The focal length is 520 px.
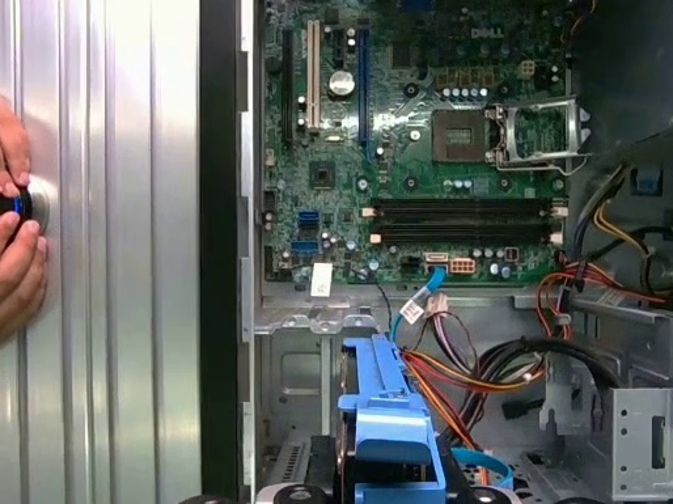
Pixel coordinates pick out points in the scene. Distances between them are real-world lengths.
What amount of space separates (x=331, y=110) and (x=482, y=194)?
5.43 inches

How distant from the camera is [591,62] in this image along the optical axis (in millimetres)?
383

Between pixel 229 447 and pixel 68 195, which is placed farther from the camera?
pixel 68 195

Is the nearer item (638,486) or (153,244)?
(638,486)

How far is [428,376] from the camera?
377mm

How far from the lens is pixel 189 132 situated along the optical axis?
1.456ft

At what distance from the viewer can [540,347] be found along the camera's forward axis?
0.367 meters

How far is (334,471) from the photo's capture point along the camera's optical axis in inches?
4.82

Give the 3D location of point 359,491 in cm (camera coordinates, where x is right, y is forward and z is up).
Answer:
(0.5, 11.4, -5.4)

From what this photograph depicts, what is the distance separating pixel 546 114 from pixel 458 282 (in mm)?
151

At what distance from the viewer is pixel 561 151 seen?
406 mm

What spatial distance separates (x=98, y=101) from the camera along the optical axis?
447 millimetres

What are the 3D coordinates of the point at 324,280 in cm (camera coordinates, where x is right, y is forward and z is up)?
(-0.8, 35.9, -2.0)

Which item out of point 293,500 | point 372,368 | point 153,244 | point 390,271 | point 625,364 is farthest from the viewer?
point 153,244

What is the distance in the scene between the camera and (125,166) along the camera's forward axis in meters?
0.446

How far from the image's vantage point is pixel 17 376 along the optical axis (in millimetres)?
449

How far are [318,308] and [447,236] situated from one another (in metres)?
0.116

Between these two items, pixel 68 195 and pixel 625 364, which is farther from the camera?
pixel 68 195

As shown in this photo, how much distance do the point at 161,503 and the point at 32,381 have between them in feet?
0.507

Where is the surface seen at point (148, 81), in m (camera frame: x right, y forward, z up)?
(-0.160, 0.445, 0.145)

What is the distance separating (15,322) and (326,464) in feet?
1.312

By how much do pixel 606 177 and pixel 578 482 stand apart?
0.238 metres

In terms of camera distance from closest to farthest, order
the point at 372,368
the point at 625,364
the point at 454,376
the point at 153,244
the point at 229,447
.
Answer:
the point at 372,368 → the point at 229,447 → the point at 625,364 → the point at 454,376 → the point at 153,244
